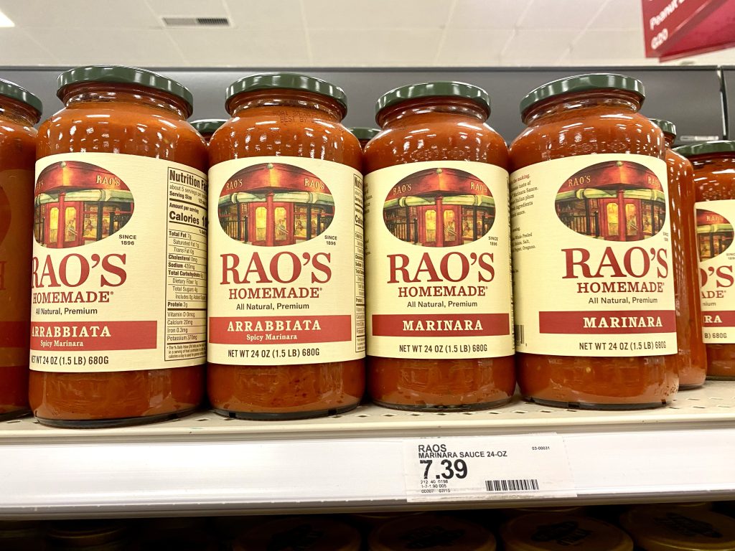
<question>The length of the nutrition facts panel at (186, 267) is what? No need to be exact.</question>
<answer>Roughly 10 centimeters.</answer>
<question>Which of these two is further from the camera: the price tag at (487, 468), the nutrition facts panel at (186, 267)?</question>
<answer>The nutrition facts panel.</answer>
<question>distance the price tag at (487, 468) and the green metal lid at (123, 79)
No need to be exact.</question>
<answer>Roughly 26 centimeters.</answer>
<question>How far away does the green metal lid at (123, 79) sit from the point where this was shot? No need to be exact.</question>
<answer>Roughly 37 centimeters.</answer>
